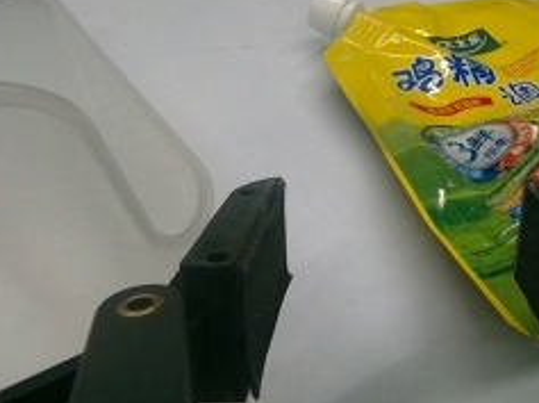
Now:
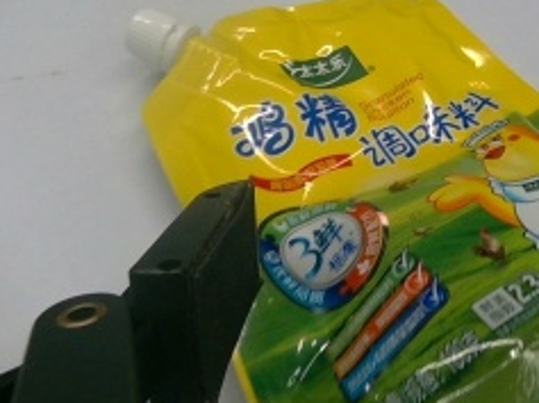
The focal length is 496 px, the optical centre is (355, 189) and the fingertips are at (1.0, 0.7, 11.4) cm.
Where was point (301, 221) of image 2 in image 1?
[454, 134]
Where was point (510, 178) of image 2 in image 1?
out of view
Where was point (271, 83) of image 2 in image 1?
[422, 44]
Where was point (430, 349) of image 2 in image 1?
out of view
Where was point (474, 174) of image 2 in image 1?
out of view
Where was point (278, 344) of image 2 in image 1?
[447, 197]
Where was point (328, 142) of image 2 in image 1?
[472, 87]
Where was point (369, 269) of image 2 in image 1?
[523, 150]
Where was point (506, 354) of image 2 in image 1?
out of view
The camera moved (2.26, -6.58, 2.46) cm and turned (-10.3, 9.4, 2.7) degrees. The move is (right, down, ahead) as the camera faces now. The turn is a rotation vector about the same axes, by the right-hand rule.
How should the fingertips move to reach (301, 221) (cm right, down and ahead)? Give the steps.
Same point in image 1: (454, 134)
Lens distortion: small
Corrected for the turn = (454, 134) rotated by (10.3, -9.4, -2.7) degrees = (368, 40)
Disparity in y = 40 − 221 = -181 px
Pixels from centre = 40 − 189 = -149 px
Depth = (focal length × move down − pixels from centre × move ahead) / disparity = (496 × (-6.58) − (-149) × 2.46) / (-181) = (-3263.68 − (-366.54)) / (-181) = -2897.14 / (-181) = 16.0 cm
Right of the camera = (x − centre x) × depth / focal length = (301 − 355) × 16.0 / 496 = -1.7 cm
Down from the camera = (y − centre y) × depth / focal length = (221 − 189) × 16.0 / 496 = 1.0 cm
Offset = (right, down, depth) − fingertips = (-1.7, 1.0, 16.0) − (1.0, 0.7, 11.4) = (-2.7, 0.3, 4.6) cm
Between the fingers? no
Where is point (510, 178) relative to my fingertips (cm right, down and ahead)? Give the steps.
Same point in image 1: out of view, so can't triangulate
Estimated depth ≈ 15.2 cm
Right of the camera = (x − centre x) × depth / focal length = (510 − 355) × 15.2 / 496 = 4.8 cm
Down from the camera = (y − centre y) × depth / focal length = (178 − 189) × 15.2 / 496 = -0.3 cm
Offset = (right, down, depth) − fingertips = (4.8, -0.3, 15.2) − (1.0, 0.7, 11.4) = (3.8, -1.0, 3.8) cm
Between the fingers? no
